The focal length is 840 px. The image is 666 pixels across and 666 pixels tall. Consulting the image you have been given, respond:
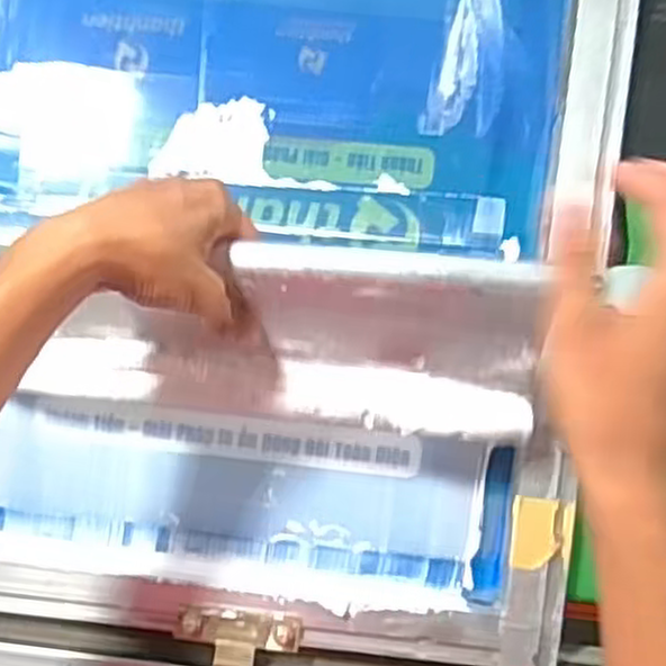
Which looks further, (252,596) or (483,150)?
(483,150)

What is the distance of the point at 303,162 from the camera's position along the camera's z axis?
0.594 m

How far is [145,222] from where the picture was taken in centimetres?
38.5

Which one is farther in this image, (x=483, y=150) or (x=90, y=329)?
(x=483, y=150)

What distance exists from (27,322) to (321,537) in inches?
11.76

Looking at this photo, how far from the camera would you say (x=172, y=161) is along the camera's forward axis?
584 mm

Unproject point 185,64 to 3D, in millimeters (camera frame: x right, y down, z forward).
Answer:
(-106, -184, 597)

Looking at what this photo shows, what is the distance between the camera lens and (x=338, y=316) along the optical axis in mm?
473

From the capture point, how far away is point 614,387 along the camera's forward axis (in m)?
0.380

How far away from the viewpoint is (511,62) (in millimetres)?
607

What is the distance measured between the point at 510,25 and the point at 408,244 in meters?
0.160

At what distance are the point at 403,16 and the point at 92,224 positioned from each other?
1.070ft

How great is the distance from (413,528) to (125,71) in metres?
0.376

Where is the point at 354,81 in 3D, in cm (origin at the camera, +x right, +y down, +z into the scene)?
(1.1, -16.9, 60.2)

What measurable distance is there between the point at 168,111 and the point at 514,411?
31.0 cm

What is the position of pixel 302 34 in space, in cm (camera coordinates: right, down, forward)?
(-2.5, -20.2, 60.3)

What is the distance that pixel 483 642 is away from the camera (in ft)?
1.826

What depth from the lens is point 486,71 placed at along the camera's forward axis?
1.988ft

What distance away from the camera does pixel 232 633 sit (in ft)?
1.774

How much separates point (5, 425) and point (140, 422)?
96mm
